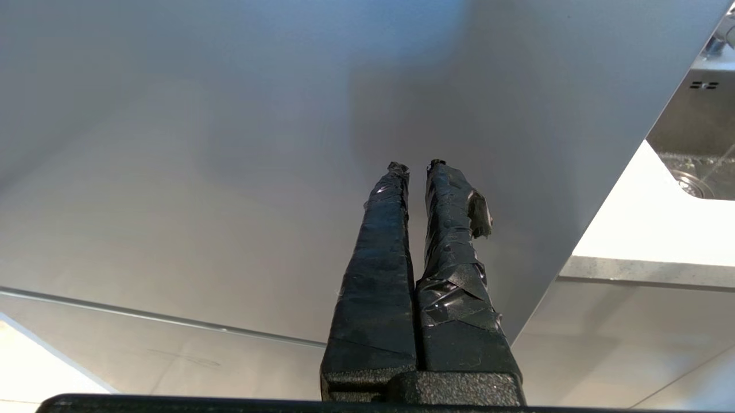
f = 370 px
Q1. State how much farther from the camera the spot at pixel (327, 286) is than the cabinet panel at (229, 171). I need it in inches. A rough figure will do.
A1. 3 inches

